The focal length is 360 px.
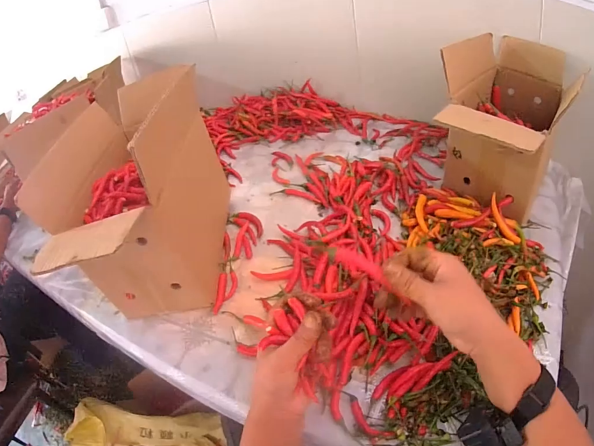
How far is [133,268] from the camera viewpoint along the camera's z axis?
1.344ft

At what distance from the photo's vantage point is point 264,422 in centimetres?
29.7

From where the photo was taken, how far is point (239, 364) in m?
0.404

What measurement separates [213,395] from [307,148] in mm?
548

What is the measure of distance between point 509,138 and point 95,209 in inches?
21.07

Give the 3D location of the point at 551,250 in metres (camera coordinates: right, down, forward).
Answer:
(0.397, 0.029, 0.456)

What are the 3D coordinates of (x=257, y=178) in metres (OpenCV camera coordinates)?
(-0.079, -0.090, 0.710)

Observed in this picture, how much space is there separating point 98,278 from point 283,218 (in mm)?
310

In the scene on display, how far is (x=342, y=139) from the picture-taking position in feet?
2.575

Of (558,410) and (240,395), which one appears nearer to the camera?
(558,410)

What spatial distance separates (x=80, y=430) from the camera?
0.728m

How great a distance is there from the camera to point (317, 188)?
64.3 cm

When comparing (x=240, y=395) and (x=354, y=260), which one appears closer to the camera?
(x=354, y=260)

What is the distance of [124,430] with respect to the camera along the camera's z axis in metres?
0.774

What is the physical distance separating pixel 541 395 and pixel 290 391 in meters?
0.234

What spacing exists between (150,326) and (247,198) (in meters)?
0.293

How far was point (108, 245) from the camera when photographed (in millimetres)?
300

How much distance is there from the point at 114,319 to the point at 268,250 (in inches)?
10.70

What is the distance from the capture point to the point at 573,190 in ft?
1.988

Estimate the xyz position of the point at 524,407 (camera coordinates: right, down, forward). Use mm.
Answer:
(196, 152, 231)
